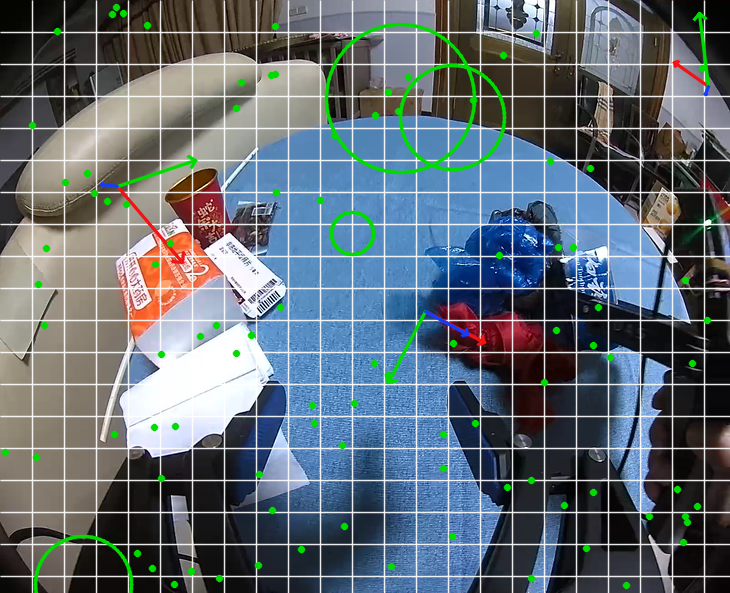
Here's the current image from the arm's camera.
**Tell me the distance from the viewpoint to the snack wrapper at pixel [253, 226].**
12.0 inches

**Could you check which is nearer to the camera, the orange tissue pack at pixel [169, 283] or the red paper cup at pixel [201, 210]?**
The orange tissue pack

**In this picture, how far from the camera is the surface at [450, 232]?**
11.7 inches

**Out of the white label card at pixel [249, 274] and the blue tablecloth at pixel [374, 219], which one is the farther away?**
The blue tablecloth

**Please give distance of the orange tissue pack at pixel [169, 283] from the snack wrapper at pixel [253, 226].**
6.1 inches

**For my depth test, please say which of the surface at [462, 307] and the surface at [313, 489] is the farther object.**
The surface at [462, 307]

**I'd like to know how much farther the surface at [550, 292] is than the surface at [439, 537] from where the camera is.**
2.4 inches

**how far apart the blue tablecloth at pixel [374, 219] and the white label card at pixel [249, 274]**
6.1 inches

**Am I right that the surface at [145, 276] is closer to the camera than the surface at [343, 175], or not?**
Yes

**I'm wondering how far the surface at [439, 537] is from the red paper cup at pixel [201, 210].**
14.5 inches

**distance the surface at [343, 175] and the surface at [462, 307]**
11.4 inches

